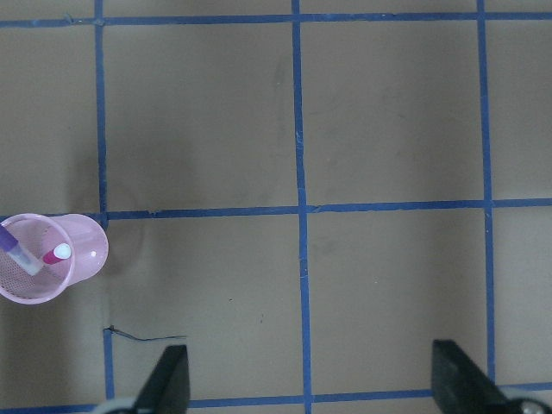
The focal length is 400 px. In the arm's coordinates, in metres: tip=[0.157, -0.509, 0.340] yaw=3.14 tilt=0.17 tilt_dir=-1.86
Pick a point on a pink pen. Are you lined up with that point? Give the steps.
Pink pen: at (60, 254)
Going straight down, the gripper lands at: (278, 270)
Error right in the picture ≈ -0.204 m
Error up in the picture ≈ 0.032 m
Picture right, in the arm's axes = (cos(yaw), sin(yaw)) = (cos(3.14), sin(3.14)) = (-1.000, 0.002)
Picture up, in the arm's axes = (-sin(yaw), cos(yaw)) = (-0.002, -1.000)
Move = error right × picture right + error up × picture up = -0.204 × (-1.000, 0.002) + 0.032 × (-0.002, -1.000) = (0.204, -0.032) m
Target = tip + move = (0.157, -0.509) + (0.204, -0.032) = (0.361, -0.541) m
Distance to move = √(0.204² + (-0.032)²) = 0.206 m
Lined up (within 0.02 m)? 0.206 ≥ 0.02, so no
